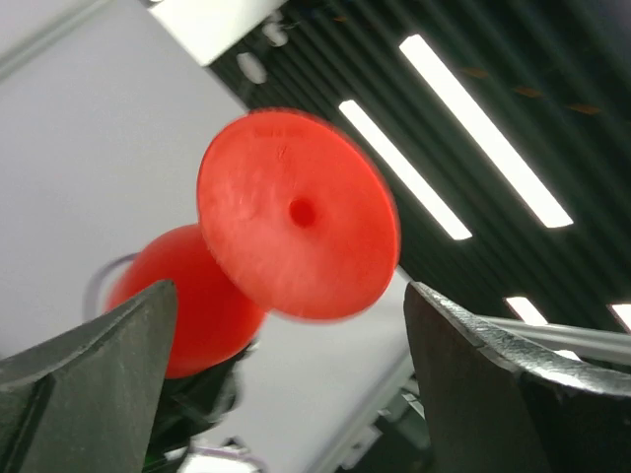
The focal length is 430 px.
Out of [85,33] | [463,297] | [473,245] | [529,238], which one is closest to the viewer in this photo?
[85,33]

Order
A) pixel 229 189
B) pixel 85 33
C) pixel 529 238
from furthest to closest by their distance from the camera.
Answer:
1. pixel 529 238
2. pixel 85 33
3. pixel 229 189

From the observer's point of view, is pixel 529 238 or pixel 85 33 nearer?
pixel 85 33

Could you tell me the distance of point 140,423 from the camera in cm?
11.1

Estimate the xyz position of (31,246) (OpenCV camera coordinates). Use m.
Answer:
(-0.542, 0.020, 0.782)

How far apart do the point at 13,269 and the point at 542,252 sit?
2.39 metres

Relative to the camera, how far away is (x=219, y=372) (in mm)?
277

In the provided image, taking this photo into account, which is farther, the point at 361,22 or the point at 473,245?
the point at 473,245

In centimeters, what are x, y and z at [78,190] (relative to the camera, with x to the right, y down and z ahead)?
(-46.9, -9.0, 81.8)

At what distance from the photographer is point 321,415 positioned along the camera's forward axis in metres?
0.93

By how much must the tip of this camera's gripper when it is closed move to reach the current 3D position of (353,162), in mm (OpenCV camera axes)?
(22, -46, 9)

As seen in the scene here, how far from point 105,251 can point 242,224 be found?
78.3cm

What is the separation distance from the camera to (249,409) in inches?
34.66

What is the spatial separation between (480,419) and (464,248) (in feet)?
9.49

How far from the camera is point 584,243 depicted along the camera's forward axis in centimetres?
209.7

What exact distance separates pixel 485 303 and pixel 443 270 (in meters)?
0.36

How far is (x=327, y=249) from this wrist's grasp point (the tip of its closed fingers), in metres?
0.02

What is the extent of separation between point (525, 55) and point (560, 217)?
81.0 centimetres

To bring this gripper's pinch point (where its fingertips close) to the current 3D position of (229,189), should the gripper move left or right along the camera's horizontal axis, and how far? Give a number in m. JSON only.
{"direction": "left", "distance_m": 0.021}

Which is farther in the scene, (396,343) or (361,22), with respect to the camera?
(361,22)

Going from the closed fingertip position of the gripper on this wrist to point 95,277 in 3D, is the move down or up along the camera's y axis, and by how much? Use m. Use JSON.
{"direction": "down", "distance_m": 0.061}

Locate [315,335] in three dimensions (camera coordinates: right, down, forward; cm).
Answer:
(-0.2, 21.9, 94.2)

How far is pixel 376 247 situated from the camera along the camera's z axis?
156 mm

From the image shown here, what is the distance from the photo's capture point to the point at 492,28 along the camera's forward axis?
5.461 feet

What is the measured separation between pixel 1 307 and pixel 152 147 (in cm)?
41.5

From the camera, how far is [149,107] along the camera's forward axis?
34.54 inches

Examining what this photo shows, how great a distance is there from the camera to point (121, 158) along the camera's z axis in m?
0.85
